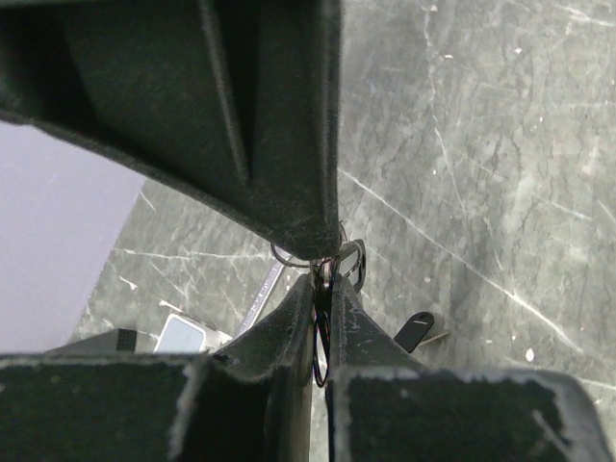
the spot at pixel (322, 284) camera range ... 5 inches.
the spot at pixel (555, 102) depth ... 13 inches.
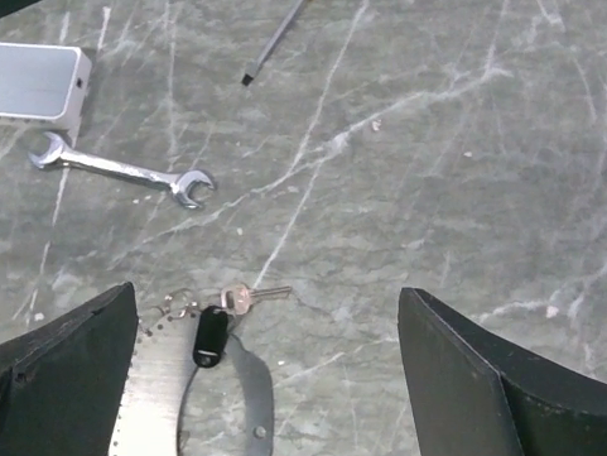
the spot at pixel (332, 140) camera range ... 18 inches.
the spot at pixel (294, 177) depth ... 18 inches.
